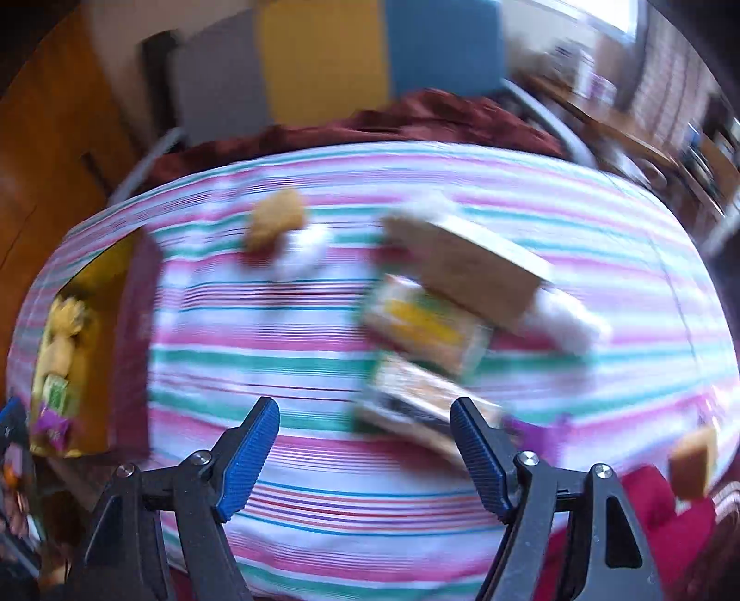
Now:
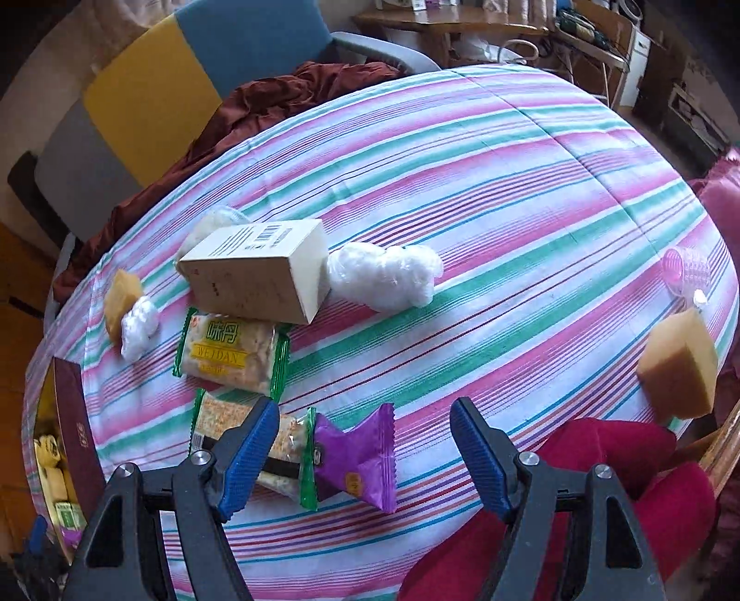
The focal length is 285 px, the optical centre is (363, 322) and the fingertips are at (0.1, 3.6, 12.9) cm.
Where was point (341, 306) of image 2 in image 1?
[531, 332]
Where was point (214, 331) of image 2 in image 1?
[425, 300]
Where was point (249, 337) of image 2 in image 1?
[462, 321]
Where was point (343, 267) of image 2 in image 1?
[555, 306]
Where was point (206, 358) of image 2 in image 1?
[406, 320]
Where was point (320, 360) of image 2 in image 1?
[506, 365]
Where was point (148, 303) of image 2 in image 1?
[329, 234]
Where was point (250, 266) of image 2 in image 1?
[505, 268]
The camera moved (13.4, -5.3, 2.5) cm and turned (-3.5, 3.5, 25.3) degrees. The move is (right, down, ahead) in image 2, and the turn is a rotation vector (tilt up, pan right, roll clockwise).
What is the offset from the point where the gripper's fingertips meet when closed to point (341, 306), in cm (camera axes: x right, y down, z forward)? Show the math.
In image 1: (531, 332)
Lens distortion: too large to triangulate
Depth by eye ≈ 20.3 cm
Right of the camera = (x - centre x) × depth / focal length = (341 - 363) × 20.3 / 285 = -1.6 cm
Down from the camera = (y - centre y) × depth / focal length = (306 - 322) × 20.3 / 285 = -1.1 cm
Offset = (right, down, depth) - fingertips = (-1.6, -1.1, 20.3) - (0.1, 3.6, 12.9) = (-1.7, -4.7, 7.4) cm
Is that point where the fingertips would close? no
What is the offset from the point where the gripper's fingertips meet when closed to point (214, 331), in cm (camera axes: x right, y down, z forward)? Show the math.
In image 1: (425, 300)
Lens distortion: too large to triangulate
Depth by eye ≈ 19.7 cm
Right of the camera ≈ -11.5 cm
Down from the camera ≈ 0.7 cm
Offset = (right, down, depth) - fingertips = (-11.5, 0.7, 19.7) - (0.1, 3.6, 12.9) = (-11.6, -2.9, 6.8) cm
Is that point where the fingertips would close? no
